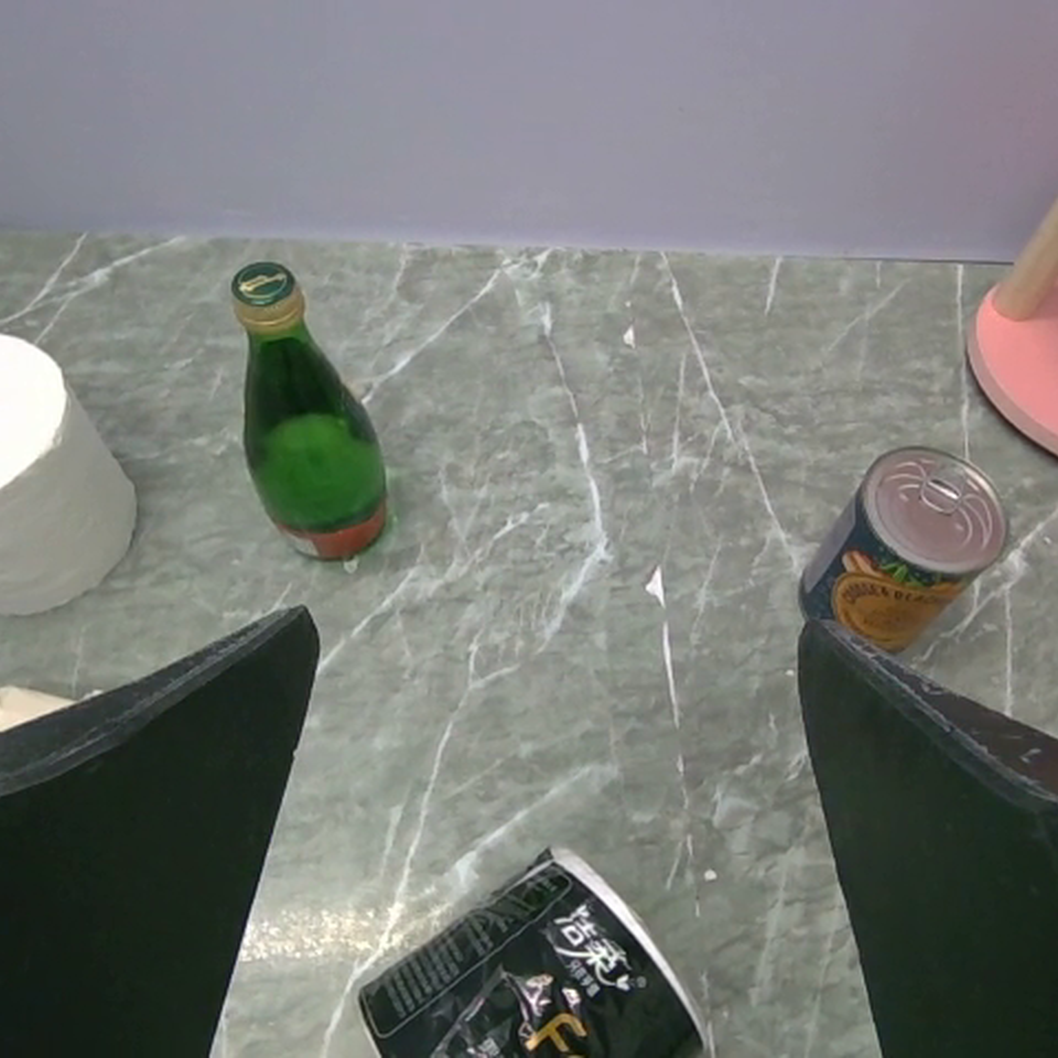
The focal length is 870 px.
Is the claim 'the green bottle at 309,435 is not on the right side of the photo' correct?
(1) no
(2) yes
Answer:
(2) yes
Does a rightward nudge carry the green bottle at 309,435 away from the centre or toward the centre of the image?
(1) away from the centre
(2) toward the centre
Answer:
(2) toward the centre
